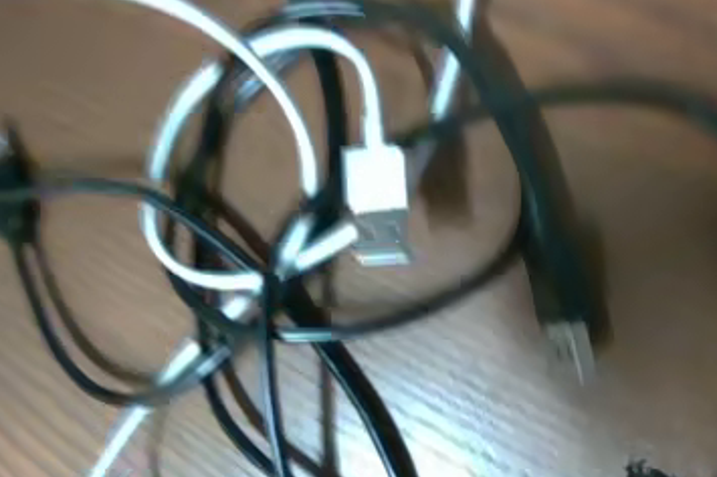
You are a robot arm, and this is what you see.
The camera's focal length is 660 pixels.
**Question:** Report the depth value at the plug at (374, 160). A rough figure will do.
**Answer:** 15 centimetres

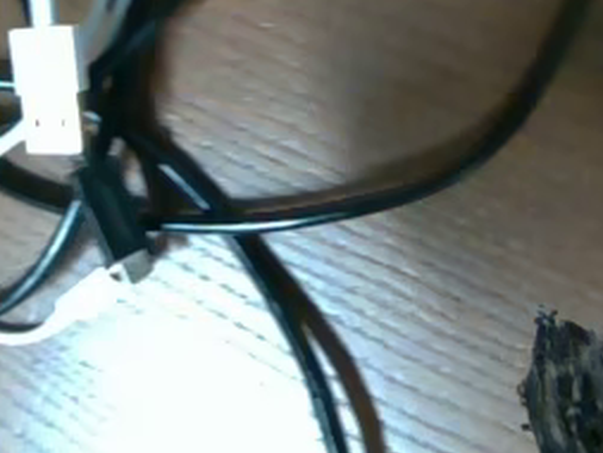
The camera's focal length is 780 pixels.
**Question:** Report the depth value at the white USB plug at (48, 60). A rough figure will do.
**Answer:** 15 centimetres

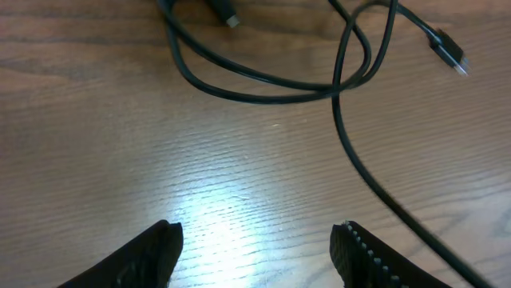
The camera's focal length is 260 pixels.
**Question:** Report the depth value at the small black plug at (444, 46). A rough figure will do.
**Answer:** 21 centimetres

